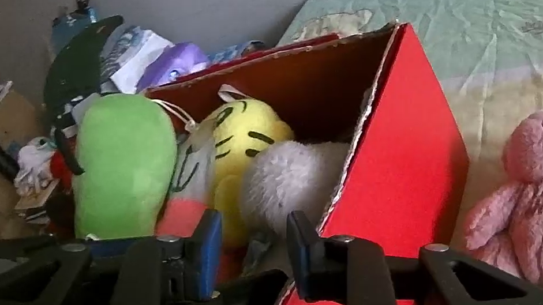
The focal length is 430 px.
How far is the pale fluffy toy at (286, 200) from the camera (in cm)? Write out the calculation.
Physical span ≈ 4.7 cm
Edge pixels: (279, 235), (299, 143)
Apparent span = √((299 - 279)² + (235 - 143)²) = 94 px
Depth = focal length × physical span / apparent span = 430 × 4.7 / 94 = 21.5 cm
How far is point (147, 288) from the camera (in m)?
0.072
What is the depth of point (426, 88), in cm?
23.5
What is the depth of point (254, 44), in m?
0.782
